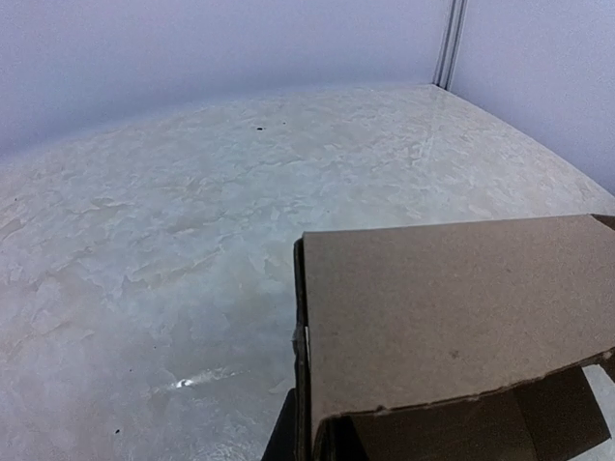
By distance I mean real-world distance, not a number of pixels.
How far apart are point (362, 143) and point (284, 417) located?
0.38 metres

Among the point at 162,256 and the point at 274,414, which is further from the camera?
the point at 162,256

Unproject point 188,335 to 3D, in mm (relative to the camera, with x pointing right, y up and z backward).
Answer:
(-76, -67, -201)

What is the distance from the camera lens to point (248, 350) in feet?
0.65

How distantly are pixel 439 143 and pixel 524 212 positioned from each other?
0.524 ft

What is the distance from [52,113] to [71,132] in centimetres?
4.5

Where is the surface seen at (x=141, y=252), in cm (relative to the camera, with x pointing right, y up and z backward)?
(-13.3, -1.8, -25.2)

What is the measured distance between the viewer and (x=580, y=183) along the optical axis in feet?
1.33

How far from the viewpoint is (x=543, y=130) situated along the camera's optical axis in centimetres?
54.1

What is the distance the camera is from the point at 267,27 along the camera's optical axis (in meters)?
0.48

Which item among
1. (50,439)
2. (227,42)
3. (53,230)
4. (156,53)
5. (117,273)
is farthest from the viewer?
(227,42)

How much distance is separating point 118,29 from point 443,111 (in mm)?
541

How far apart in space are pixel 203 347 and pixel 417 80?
2.392ft

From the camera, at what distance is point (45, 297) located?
0.681ft

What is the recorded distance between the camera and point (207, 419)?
0.530ft

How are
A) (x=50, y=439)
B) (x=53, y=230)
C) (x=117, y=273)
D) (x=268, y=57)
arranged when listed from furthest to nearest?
(x=268, y=57), (x=53, y=230), (x=117, y=273), (x=50, y=439)

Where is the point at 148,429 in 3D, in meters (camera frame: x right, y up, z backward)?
(-0.088, -0.109, -0.152)

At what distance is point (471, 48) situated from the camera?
631 millimetres

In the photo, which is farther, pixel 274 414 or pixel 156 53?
pixel 156 53

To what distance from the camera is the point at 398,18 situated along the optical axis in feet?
1.90

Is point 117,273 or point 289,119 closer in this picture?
point 117,273

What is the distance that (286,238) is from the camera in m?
0.28

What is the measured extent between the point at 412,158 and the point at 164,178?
28.6 centimetres
